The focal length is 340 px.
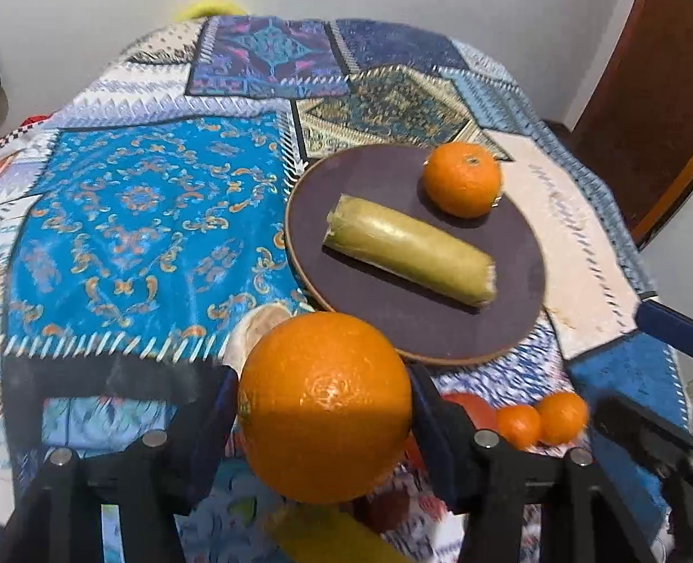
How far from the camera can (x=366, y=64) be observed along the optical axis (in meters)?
0.403

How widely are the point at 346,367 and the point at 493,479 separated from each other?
0.168 ft

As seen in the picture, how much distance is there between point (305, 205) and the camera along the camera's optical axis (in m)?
0.229

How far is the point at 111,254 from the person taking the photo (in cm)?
18.7

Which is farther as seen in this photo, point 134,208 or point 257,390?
point 134,208

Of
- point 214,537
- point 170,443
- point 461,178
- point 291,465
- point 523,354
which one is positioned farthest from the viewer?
point 461,178

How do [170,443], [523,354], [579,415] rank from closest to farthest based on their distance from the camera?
[170,443] < [579,415] < [523,354]

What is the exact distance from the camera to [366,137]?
31.5 centimetres

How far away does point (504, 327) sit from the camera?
0.205 metres

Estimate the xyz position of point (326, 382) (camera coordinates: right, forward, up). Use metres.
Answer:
(-0.005, 0.092, -0.028)

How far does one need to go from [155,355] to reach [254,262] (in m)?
0.082

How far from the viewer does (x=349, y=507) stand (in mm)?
145

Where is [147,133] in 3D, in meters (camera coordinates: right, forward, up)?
(-0.195, 0.273, 0.149)

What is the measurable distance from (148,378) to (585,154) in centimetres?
235.1

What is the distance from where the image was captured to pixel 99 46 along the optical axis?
2.430 ft

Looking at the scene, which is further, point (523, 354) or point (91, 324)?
point (523, 354)

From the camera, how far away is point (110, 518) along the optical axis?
0.110 metres

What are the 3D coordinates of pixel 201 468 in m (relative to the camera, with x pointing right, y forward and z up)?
(-0.034, 0.068, -0.045)

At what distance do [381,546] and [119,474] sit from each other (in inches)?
4.65

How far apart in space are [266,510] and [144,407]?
0.083 meters

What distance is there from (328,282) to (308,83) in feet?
1.004

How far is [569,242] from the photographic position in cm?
28.4

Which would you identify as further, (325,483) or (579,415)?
(579,415)
